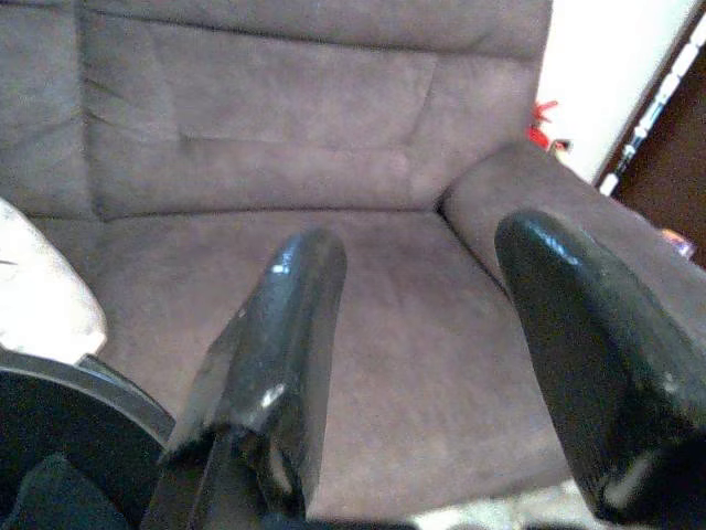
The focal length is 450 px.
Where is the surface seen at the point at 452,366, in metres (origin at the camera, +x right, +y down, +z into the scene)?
(0.134, 0.152, 0.613)

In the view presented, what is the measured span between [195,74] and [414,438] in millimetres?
638

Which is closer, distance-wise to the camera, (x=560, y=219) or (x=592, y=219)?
(x=560, y=219)

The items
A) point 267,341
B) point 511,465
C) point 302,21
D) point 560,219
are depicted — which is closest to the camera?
point 267,341

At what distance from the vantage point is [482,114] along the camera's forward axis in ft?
2.981

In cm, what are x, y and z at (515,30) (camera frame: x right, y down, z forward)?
(31.7, -44.8, 88.0)

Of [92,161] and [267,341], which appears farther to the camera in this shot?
[92,161]

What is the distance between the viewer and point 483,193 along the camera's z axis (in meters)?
0.876

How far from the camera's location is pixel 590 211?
79.2 centimetres

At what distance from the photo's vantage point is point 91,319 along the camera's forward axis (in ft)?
1.700

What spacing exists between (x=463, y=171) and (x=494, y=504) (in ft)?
2.226

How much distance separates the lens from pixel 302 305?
0.068 meters

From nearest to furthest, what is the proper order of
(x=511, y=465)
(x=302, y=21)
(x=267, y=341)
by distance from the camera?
1. (x=267, y=341)
2. (x=511, y=465)
3. (x=302, y=21)

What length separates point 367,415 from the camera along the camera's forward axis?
536mm

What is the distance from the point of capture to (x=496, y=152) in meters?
0.956

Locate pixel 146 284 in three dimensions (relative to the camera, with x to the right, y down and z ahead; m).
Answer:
(-0.290, 0.039, 0.608)

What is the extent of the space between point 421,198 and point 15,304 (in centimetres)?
70.1

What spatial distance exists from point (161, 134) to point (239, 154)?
0.417 ft

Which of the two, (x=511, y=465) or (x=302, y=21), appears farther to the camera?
(x=302, y=21)

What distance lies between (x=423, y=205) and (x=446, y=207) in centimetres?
4.9

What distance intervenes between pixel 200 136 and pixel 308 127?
0.610 ft

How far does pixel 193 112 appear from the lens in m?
0.727

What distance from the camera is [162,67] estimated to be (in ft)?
2.297
